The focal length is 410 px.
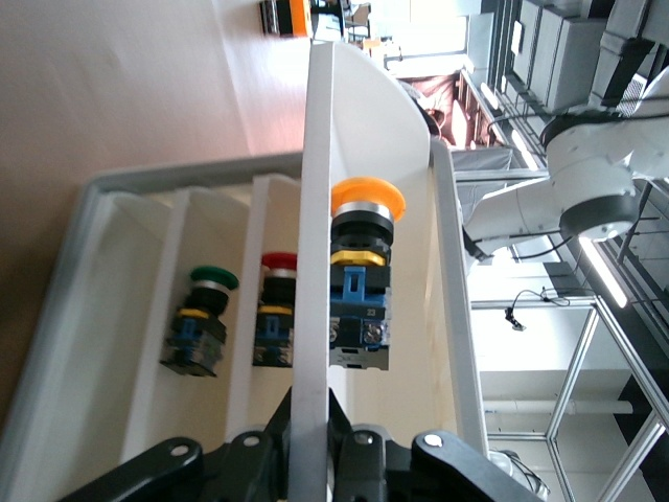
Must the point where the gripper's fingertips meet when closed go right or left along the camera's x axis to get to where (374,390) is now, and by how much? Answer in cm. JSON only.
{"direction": "right", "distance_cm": 3.9}

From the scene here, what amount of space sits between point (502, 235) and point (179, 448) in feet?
2.568

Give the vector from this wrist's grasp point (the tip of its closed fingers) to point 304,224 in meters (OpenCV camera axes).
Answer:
(-0.003, -0.075, 0.000)

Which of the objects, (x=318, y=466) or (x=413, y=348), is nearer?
(x=318, y=466)

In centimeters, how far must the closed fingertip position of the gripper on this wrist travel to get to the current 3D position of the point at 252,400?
8.8

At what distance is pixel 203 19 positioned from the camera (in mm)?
544

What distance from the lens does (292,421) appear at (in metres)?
0.129

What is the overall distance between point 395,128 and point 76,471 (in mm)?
310

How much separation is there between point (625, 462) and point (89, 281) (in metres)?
1.906

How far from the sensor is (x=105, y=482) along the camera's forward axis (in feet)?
0.323

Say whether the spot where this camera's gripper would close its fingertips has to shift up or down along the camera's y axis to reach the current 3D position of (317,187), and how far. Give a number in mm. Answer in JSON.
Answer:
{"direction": "up", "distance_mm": 91}

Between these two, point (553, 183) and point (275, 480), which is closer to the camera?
point (275, 480)

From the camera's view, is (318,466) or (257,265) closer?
(318,466)

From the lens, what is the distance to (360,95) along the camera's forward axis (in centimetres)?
24.0

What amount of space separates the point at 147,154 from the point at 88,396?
9.38 inches

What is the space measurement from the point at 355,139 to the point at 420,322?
0.151 m

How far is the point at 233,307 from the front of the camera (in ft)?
1.043

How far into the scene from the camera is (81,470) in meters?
0.269

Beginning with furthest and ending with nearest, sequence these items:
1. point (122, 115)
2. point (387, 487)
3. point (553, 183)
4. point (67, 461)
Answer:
1. point (553, 183)
2. point (122, 115)
3. point (67, 461)
4. point (387, 487)

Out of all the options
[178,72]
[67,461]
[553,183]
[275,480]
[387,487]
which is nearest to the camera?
[387,487]

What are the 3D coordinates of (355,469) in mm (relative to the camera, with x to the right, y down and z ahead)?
(4, 51, 97)

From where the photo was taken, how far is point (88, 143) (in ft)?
1.075

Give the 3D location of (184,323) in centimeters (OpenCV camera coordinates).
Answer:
(-10.8, 4.8, 28.4)

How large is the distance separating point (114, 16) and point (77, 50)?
7.0 centimetres

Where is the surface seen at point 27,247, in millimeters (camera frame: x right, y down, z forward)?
(-210, -6, 271)

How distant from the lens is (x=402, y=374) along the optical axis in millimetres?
307

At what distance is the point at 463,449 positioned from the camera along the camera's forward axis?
0.363ft
